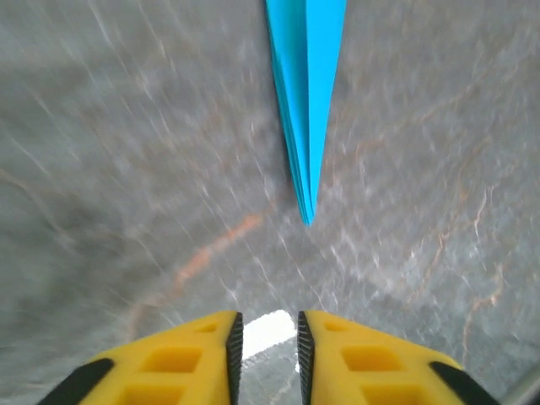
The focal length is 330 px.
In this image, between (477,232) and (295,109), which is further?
(477,232)

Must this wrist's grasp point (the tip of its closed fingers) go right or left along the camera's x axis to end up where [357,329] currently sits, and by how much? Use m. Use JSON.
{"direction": "right", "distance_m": 0.020}

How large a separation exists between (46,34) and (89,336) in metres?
0.128

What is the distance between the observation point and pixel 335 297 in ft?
0.648

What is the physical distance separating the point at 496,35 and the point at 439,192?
186mm

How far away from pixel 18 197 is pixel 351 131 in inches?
7.09

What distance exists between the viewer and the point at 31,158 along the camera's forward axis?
13.2cm

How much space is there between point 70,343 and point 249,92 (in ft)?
0.477

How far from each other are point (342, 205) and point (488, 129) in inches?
7.32

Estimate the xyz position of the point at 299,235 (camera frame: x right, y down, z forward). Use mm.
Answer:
(19, 18, 189)

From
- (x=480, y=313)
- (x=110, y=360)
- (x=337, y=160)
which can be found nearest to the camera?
(x=110, y=360)

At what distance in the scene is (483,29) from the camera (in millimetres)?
302

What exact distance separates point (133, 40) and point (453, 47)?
0.258 metres

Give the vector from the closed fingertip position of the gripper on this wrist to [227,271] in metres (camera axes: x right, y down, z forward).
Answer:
(-0.021, 0.000, 0.074)

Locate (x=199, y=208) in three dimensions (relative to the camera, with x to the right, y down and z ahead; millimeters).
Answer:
(-33, 3, 163)

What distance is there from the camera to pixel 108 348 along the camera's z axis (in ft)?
0.457

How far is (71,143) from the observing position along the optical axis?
139 millimetres

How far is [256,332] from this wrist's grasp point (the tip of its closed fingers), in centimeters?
8.5

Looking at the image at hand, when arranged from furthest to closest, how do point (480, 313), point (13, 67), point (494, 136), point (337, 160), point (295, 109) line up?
point (494, 136), point (480, 313), point (337, 160), point (295, 109), point (13, 67)

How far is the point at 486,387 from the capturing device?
0.851ft

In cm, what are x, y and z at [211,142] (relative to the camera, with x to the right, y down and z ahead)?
(-2.8, -3.1, 16.9)

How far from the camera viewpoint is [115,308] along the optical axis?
14.2 centimetres

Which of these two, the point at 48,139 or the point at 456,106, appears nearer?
the point at 48,139

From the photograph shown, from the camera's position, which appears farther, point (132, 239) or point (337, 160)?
point (337, 160)

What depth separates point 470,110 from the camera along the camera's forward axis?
0.923 ft

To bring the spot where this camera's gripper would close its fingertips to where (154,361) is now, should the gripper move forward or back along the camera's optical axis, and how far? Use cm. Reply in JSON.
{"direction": "back", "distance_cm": 2.4}

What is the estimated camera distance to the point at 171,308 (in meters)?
0.153
